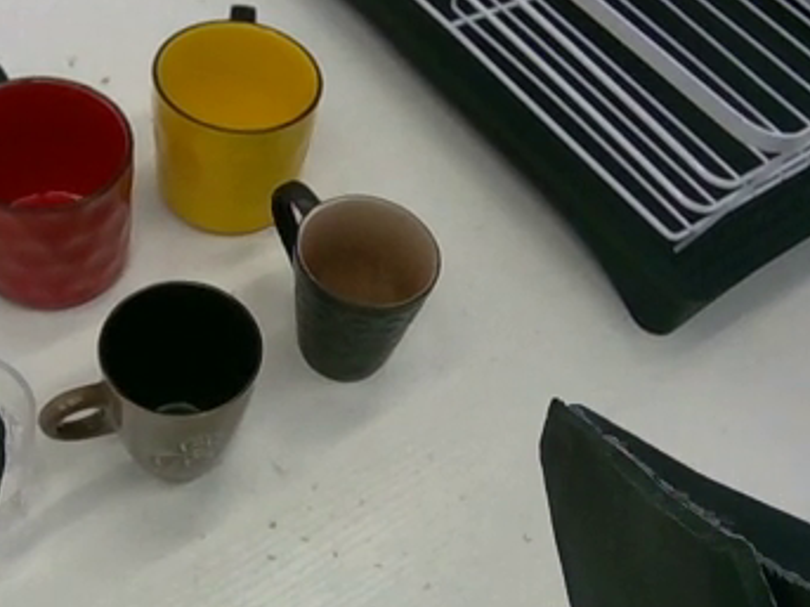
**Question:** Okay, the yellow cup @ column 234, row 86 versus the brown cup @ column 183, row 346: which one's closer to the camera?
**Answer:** The brown cup.

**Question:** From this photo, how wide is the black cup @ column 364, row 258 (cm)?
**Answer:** Around 7.0 cm.

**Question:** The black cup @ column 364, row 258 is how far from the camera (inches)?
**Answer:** Around 18.2 in.

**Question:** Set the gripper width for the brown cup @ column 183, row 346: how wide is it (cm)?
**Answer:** Around 6.6 cm.

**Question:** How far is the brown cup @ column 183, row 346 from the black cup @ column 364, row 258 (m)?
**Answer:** Around 0.105 m.

